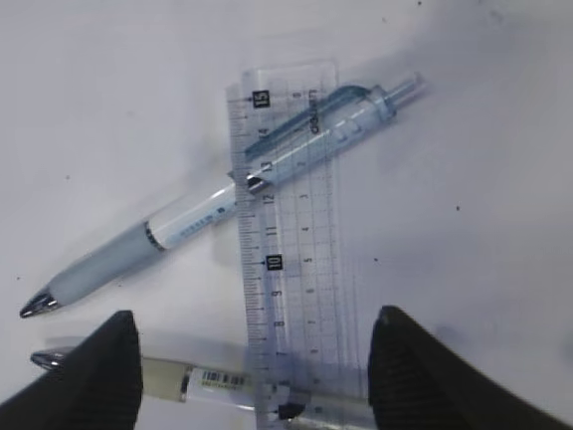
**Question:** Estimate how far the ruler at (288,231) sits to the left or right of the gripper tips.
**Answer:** 0.5 inches to the right

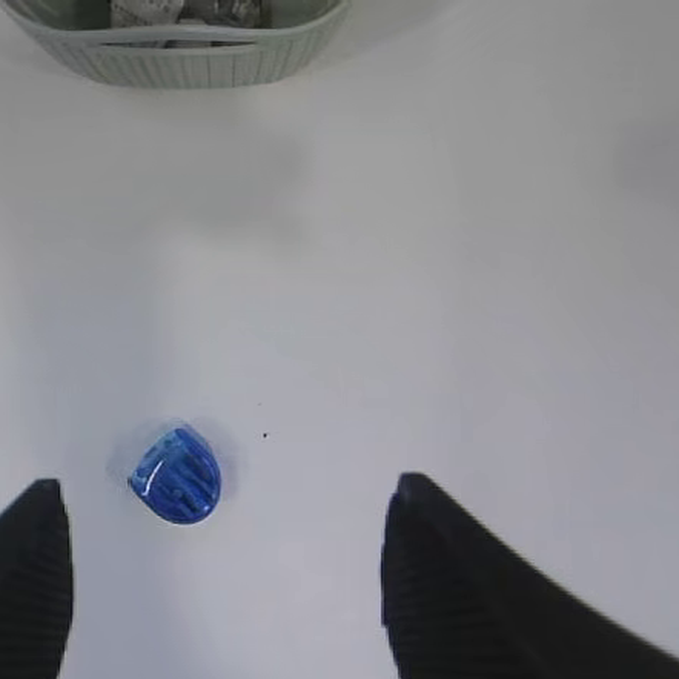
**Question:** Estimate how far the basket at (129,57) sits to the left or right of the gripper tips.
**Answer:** 1.3 inches to the left

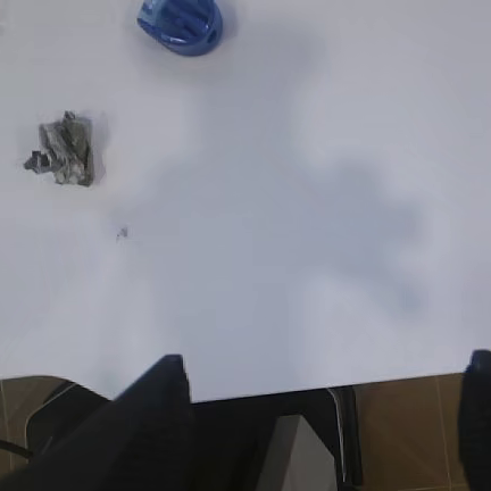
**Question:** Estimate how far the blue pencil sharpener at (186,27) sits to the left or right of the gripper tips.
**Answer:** 2.6 inches to the left

